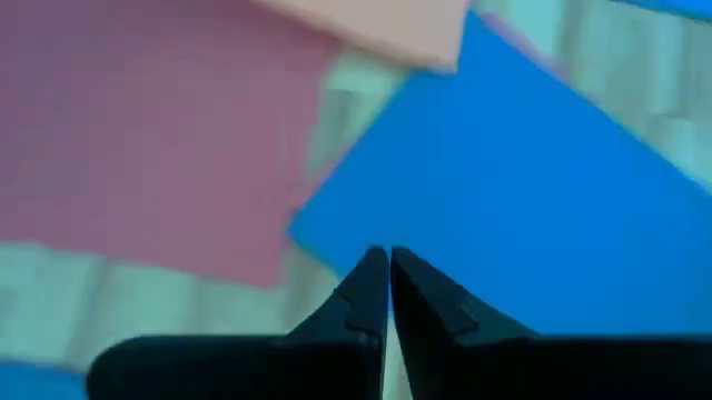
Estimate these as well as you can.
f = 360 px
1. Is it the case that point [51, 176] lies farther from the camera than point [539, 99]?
No
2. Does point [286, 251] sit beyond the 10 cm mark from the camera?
Yes
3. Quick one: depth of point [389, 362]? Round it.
26 cm
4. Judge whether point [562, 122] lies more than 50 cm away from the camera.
No
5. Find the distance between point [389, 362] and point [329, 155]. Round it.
16 cm
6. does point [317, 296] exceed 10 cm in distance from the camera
Yes
